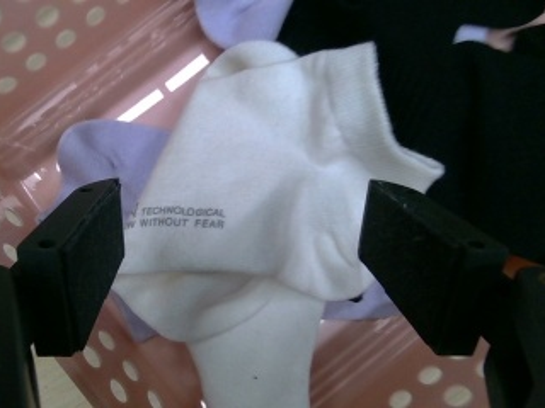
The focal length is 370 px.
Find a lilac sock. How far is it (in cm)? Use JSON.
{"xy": [235, 21], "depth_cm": 15.4}
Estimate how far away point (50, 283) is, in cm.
6.9
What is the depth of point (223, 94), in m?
0.147
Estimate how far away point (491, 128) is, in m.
0.142
